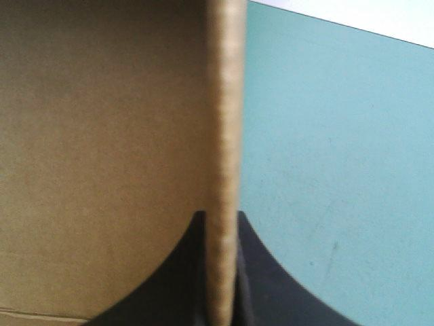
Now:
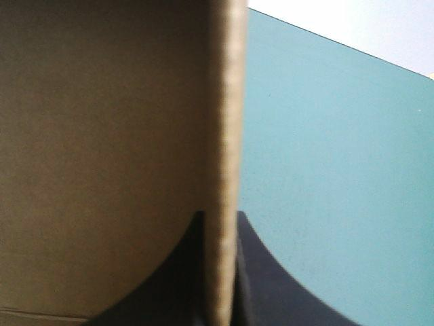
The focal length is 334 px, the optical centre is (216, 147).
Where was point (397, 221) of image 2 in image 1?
out of view
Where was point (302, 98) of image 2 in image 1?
[405, 104]
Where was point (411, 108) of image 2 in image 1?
out of view
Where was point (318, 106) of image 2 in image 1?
[423, 111]
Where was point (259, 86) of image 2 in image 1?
[358, 93]
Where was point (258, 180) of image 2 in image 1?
[352, 180]
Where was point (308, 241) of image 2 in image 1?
[404, 243]
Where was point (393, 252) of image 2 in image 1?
out of view
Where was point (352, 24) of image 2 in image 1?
out of view
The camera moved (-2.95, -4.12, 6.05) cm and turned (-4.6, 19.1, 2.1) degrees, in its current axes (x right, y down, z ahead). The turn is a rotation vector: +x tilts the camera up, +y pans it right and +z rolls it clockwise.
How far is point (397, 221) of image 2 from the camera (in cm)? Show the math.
Match in image 1: out of view, so can't triangulate
Estimated depth ~ 46.5 cm
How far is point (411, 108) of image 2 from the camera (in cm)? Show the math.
Match in image 1: out of view, so can't triangulate
Estimated depth ~ 54.6 cm
